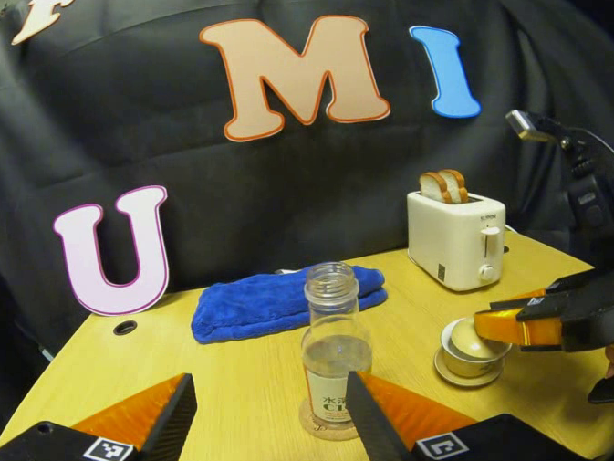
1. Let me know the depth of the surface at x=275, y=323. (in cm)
40.9
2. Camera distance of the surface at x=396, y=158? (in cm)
59.4
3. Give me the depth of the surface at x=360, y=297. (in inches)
17.6
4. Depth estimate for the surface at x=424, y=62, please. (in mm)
532
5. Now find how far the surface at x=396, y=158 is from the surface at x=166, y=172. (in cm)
47.2
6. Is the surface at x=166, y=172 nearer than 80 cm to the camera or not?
Yep
